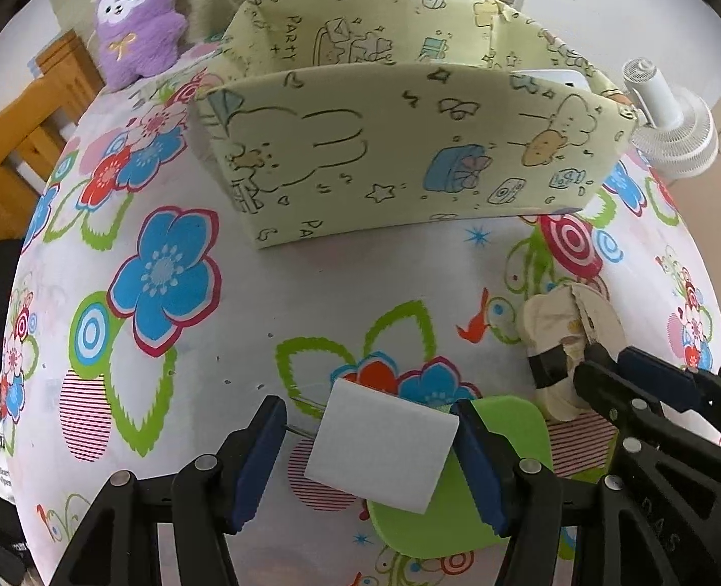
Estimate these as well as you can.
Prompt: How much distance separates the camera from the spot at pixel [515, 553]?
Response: The camera is 1.6 inches from the spot at pixel [515, 553].

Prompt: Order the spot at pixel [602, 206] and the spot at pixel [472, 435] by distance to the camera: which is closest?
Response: The spot at pixel [472, 435], by the look of it.

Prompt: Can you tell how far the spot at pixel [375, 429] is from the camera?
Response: Roughly 3.8 inches from the viewpoint.

